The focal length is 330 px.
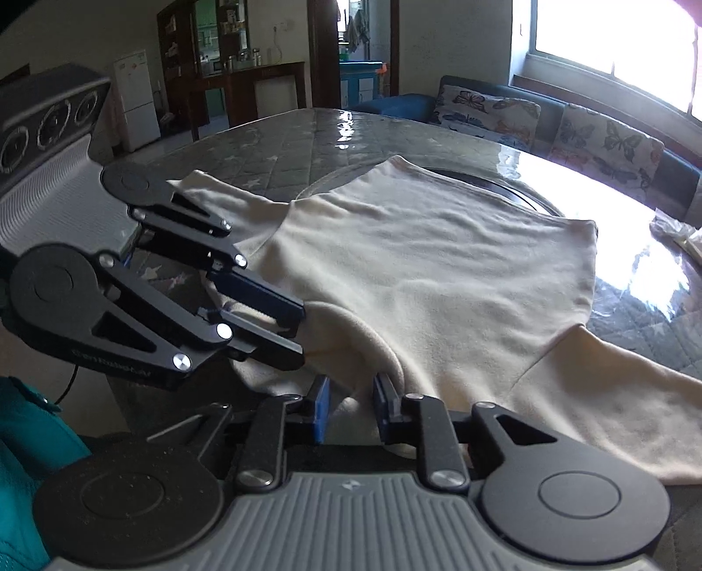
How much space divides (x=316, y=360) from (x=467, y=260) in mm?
161

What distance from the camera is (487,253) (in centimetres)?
27.3

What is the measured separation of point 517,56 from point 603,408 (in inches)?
92.85

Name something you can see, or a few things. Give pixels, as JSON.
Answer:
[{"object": "teal cloth", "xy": [23, 461]}]

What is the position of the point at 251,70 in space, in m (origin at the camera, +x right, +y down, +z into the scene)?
(-0.811, -1.888, 2.055)

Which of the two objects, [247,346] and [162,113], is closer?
[247,346]

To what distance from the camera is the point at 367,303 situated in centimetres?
22.1

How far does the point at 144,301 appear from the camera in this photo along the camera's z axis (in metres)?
0.116

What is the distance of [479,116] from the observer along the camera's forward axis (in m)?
1.521

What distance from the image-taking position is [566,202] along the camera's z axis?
14.47 inches

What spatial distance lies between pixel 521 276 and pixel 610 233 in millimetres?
213

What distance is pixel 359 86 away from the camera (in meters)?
3.047

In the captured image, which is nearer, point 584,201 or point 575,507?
point 575,507

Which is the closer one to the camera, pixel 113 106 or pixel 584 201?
pixel 584 201

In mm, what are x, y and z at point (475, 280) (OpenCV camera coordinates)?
(98, -18, 244)

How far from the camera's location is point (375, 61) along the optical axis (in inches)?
120.41

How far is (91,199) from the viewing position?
0.120m

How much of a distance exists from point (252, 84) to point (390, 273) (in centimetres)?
293.7
